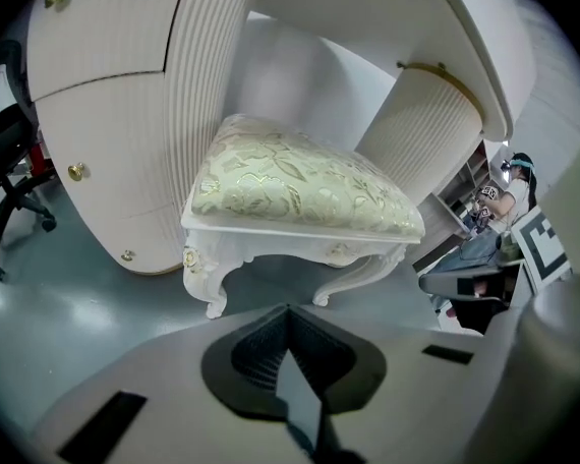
Query: Camera distance of point (239, 179), in cm? Answer in a sentence.
Result: From the lens, point (239, 179) is about 9.4 cm away.
Query: Camera distance of point (184, 171), in cm? Answer in a sentence.
Result: From the lens, point (184, 171) is about 22.1 cm away.
Query: Camera distance of point (183, 200), in cm? Answer in a sentence.
Result: From the lens, point (183, 200) is about 25.5 cm away.
Query: Camera distance of point (164, 187), in cm? Answer in a sentence.
Result: From the lens, point (164, 187) is about 20.4 cm away.
Query: Camera distance of point (324, 204), in cm? Answer in a sentence.
Result: From the lens, point (324, 204) is about 11.5 cm away.
Query: Camera distance of point (313, 205), in cm? Answer in a sentence.
Result: From the lens, point (313, 205) is about 11.2 cm away.
Query: Depth estimate for point (184, 289), please. Give it in cm. Answer in a sentence.
Result: The camera sees point (184, 289) at a depth of 35.8 cm.
